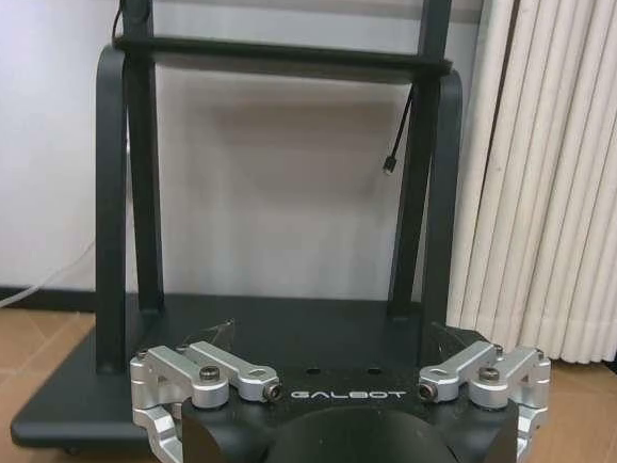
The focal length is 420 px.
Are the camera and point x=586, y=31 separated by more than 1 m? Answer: no
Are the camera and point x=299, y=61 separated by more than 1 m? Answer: no
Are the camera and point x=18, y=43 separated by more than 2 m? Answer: no
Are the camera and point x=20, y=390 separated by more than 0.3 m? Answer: yes
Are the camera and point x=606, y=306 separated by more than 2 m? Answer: no
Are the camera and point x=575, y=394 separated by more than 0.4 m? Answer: yes
